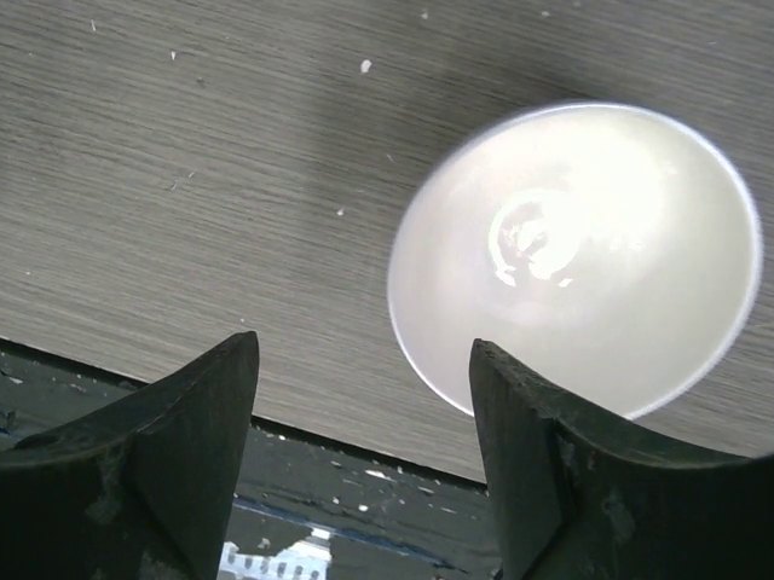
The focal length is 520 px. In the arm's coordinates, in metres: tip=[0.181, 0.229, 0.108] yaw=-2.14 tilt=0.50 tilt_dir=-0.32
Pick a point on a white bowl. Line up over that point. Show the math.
White bowl: pixel (579, 244)
Spot straight below the gripper: (394, 245)
Gap right in the image ≈ 0.076 m
Gap up in the image ≈ 0.011 m
Image right, in the arm's axes = (cos(yaw), sin(yaw)) = (cos(-2.14), sin(-2.14)) = (-0.539, -0.842)
Image up, in the arm's axes = (-sin(yaw), cos(yaw)) = (0.842, -0.539)
Move = gap right × image right + gap up × image up = 0.076 × (-0.539, -0.842) + 0.011 × (0.842, -0.539) = (-0.032, -0.070) m
Goal = tip + move = (0.181, 0.229) + (-0.032, -0.070) = (0.149, 0.159) m
Length of the move = √((-0.032)² + (-0.070)²) = 0.077 m
Already lined up (within 0.02 m)? 0.077 ≥ 0.02, so no
